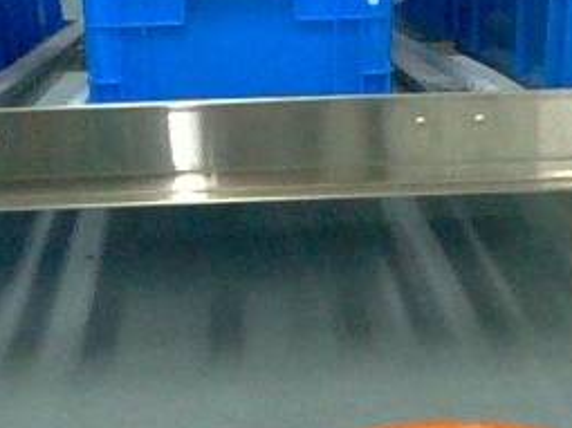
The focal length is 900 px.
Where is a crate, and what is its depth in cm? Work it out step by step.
Pixel: (259, 12)
Edges: (86, 18), (391, 9)
Size in the image = sqrt((391 - 86)**2 + (18 - 9)**2) = 305 px
Actual size ~ 29.7 cm
Depth = focal length * actual size / size in the image = 900 * 29.7 / 305 = 87.6 cm
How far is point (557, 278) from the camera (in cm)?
129.6
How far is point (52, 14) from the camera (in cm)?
155.7
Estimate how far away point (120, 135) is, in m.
0.870
